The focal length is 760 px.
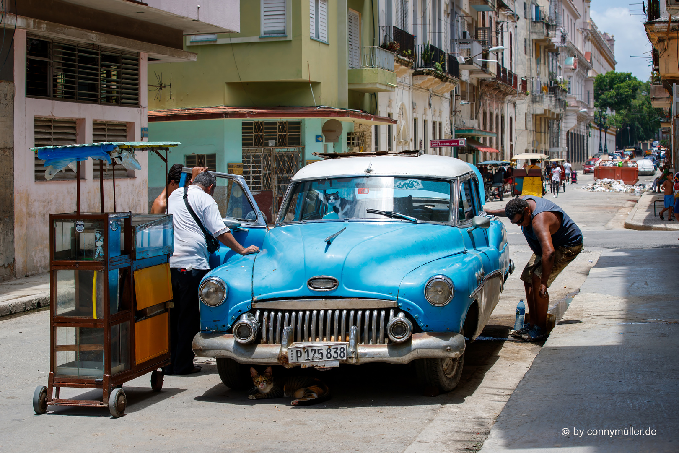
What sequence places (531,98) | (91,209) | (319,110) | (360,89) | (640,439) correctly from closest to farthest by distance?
(640,439) < (91,209) < (319,110) < (360,89) < (531,98)

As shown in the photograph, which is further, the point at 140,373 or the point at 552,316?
the point at 552,316

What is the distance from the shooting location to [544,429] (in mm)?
4422

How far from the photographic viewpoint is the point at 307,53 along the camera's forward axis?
22.5 meters

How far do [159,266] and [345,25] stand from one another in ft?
65.3

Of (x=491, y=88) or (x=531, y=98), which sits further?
(x=531, y=98)

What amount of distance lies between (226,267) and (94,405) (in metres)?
1.42

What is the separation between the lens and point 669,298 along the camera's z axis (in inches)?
336

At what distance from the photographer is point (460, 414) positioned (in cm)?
516

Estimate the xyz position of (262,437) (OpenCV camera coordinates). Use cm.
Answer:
(-48, 131, 471)

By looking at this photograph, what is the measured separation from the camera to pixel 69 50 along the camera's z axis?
13.7 metres

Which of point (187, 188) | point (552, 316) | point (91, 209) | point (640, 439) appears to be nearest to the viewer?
point (640, 439)

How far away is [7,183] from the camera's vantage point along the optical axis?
40.4 ft

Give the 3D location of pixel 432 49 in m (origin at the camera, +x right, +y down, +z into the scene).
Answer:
(4.17, -7.92, 33.94)

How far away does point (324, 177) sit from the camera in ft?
22.9

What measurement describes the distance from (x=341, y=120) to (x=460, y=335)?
1916 centimetres

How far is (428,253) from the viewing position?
5.95 m

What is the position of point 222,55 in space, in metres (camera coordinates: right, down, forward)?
(-3.52, -5.15, 22.89)

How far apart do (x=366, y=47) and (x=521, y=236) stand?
422 inches

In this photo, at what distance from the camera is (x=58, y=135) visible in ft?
44.9

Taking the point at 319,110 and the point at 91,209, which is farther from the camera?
the point at 319,110

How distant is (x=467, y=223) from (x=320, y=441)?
2858 millimetres

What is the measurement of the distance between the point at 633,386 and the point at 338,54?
20.7m
